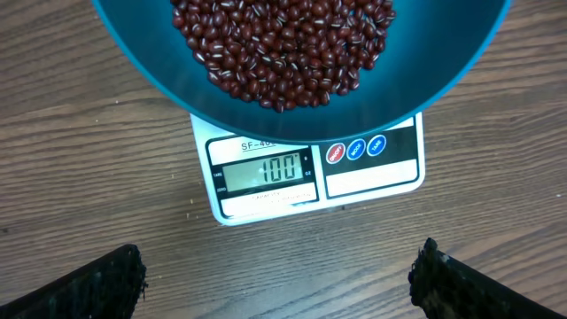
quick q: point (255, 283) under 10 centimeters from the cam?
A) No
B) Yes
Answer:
A
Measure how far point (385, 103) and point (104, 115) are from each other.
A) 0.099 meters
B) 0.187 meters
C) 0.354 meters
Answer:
B
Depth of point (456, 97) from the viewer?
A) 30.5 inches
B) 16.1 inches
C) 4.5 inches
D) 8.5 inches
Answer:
D
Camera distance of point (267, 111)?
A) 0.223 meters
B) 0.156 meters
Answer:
B
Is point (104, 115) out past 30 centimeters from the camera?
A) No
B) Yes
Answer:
A
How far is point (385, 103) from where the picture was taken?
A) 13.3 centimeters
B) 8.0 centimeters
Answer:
A
